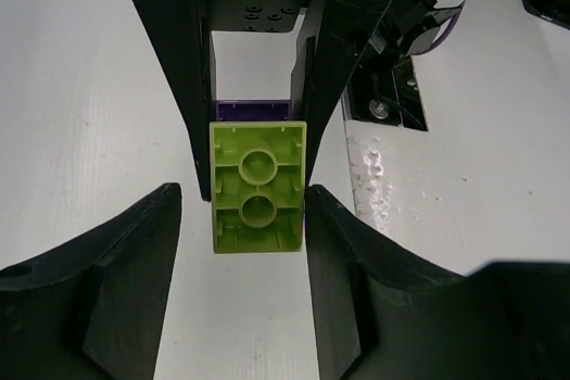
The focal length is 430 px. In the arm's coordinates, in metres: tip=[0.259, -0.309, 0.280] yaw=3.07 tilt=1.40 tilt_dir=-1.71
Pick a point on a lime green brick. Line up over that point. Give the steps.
Lime green brick: at (257, 156)
Spot straight below the gripper: (239, 192)
Error right in the image ~ 0.001 m
Error up in the image ~ 0.007 m
Image right, in the arm's axes = (cos(yaw), sin(yaw)) = (cos(3.07), sin(3.07)) = (-0.997, 0.072)
Image up, in the arm's axes = (-sin(yaw), cos(yaw)) = (-0.072, -0.997)
Move = error right * image right + error up * image up = 0.001 * (-0.997, 0.072) + 0.007 * (-0.072, -0.997) = (-0.002, -0.007) m
Target = tip + move = (0.259, -0.309) + (-0.002, -0.007) = (0.257, -0.316) m
Distance to move = sqrt((-0.002)**2 + (-0.007)**2) = 0.007 m
Already lined up (within 0.02 m)? 0.007 < 0.02, so yes
